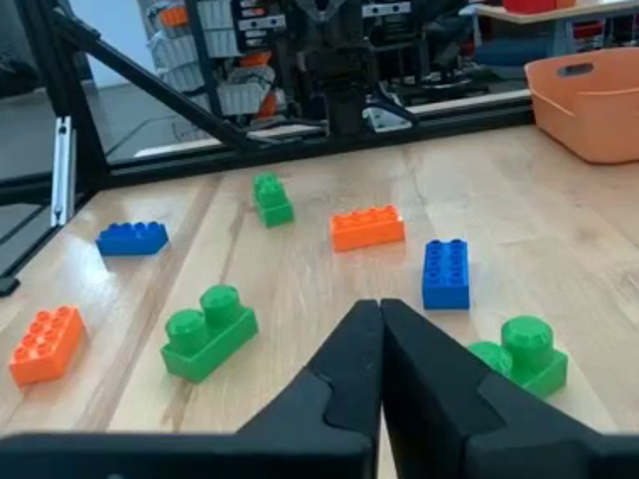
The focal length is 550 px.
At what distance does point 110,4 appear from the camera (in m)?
4.662

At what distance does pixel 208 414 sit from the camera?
0.327 metres

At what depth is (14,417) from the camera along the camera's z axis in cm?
35.3

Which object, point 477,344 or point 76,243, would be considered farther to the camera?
point 76,243

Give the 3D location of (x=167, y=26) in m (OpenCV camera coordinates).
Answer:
(-0.820, -1.155, 2.923)

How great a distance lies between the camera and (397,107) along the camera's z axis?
30.48 inches

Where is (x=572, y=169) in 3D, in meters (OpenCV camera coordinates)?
(0.262, -0.073, 0.560)

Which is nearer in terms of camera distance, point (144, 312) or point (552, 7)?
point (144, 312)

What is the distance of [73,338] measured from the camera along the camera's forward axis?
1.342 ft

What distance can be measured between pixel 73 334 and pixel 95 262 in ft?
0.490

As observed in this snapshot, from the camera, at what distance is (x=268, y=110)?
3.266 meters

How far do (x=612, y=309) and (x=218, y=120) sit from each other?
1.764 ft

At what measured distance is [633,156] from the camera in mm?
536

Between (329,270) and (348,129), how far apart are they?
1.056 ft

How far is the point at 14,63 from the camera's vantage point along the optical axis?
0.772 meters

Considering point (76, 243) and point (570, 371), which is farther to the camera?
point (76, 243)

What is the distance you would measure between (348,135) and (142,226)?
0.307 m

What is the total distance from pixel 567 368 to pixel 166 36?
304.9 cm

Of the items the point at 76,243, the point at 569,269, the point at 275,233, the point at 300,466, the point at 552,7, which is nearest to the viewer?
the point at 300,466

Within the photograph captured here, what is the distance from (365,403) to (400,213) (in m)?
0.475

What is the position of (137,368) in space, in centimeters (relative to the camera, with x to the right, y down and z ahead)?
(-12.5, 8.9, 37.8)

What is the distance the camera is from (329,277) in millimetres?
445

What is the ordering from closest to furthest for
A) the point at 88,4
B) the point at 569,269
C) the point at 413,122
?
the point at 569,269
the point at 413,122
the point at 88,4
